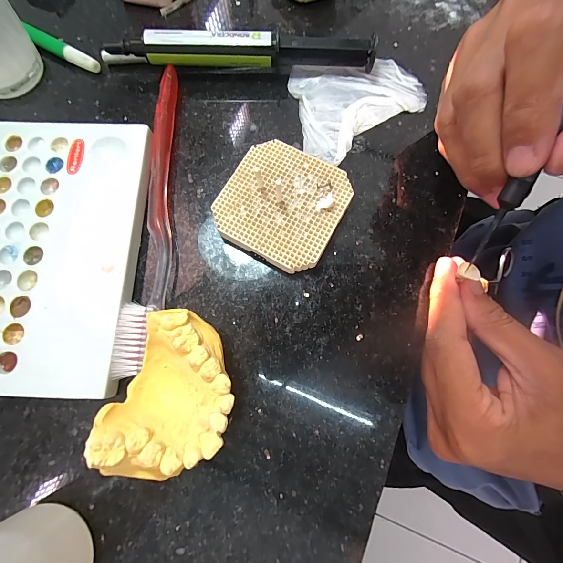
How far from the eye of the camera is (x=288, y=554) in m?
0.132

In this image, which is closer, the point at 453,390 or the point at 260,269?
the point at 453,390

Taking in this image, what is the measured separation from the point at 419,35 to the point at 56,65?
0.249 meters

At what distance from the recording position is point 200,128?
0.620ft

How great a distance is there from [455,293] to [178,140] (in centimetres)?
18.3

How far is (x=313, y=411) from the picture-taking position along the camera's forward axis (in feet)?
0.485

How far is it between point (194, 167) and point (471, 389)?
188 mm

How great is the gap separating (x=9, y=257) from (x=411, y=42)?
0.929ft

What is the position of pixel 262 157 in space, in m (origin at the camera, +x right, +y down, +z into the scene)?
(-0.011, -0.072, 0.172)

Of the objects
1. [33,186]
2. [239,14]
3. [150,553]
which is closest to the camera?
[150,553]

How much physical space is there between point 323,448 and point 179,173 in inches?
6.81

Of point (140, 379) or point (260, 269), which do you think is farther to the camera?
point (260, 269)

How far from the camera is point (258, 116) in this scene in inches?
7.51

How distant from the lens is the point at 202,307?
161 mm

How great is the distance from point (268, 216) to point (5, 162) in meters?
0.156

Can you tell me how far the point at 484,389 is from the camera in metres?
0.132

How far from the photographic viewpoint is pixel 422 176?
179mm

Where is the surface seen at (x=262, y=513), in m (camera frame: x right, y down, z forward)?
(-0.009, 0.107, 0.136)

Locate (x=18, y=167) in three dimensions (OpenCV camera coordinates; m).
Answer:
(-0.151, -0.065, 0.170)

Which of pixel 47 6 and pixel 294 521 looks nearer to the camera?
pixel 294 521

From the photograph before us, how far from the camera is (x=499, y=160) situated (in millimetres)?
118

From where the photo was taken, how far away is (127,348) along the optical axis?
0.146m

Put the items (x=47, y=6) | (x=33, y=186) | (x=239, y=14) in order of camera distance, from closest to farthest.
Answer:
(x=33, y=186) < (x=239, y=14) < (x=47, y=6)
